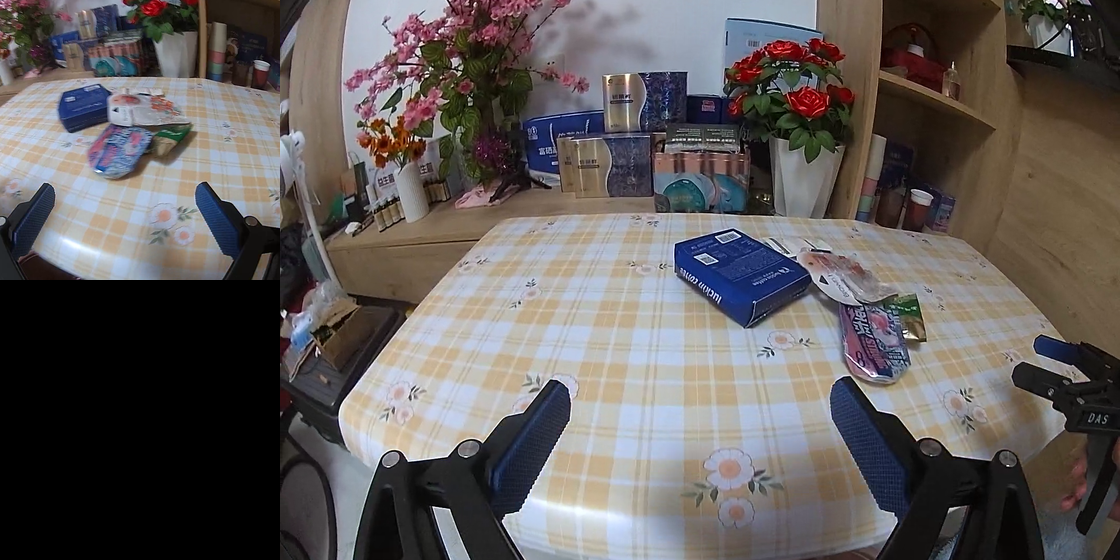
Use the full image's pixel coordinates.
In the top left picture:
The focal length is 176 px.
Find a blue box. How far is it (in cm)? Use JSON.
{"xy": [84, 108], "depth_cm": 38.0}
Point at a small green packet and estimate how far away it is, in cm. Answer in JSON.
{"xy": [168, 140], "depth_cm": 29.1}
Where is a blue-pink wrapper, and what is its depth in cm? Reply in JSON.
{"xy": [118, 148], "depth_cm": 29.3}
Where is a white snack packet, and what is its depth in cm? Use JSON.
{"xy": [143, 111], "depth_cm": 35.8}
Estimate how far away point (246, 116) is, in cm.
35.9
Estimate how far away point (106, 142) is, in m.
0.304
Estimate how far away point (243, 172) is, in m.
0.240
